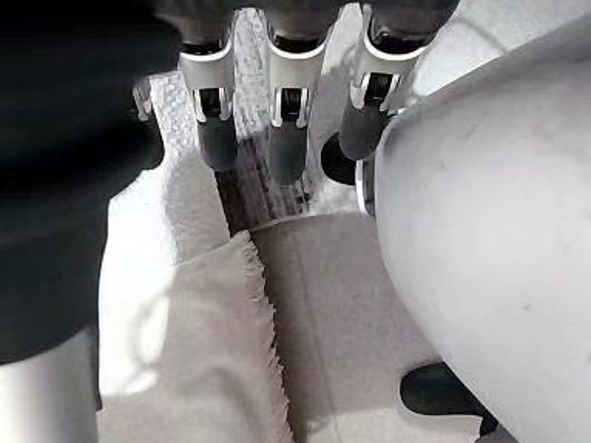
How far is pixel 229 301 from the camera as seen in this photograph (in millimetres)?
444

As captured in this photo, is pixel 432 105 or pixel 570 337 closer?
pixel 570 337

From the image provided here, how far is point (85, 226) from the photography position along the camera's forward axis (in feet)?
0.207

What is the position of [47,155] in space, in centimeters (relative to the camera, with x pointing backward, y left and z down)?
(-5.7, 3.0, -0.8)

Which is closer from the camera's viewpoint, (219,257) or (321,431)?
(219,257)

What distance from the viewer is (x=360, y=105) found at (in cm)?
17.7

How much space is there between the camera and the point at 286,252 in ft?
2.070

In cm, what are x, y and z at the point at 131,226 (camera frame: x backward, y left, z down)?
(-41.2, 14.3, 0.3)

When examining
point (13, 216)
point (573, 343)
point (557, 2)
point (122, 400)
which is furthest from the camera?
point (557, 2)

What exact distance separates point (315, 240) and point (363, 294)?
9.5cm

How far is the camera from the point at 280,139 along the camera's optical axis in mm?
189

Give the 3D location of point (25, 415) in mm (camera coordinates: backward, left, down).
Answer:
(-63, 39, 28)

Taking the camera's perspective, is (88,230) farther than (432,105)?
No

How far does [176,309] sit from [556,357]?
35.3 centimetres

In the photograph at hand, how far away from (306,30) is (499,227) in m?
0.072

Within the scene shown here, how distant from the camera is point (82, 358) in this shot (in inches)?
2.71

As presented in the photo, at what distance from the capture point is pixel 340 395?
25.74 inches

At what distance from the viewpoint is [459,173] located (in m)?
0.120

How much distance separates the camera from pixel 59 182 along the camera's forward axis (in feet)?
0.189

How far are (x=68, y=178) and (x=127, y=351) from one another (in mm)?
366

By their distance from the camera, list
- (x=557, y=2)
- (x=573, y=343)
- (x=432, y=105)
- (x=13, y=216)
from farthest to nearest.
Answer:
(x=557, y=2) → (x=432, y=105) → (x=573, y=343) → (x=13, y=216)

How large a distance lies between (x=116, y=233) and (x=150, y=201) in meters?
0.042

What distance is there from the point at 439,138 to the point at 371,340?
55.0 cm
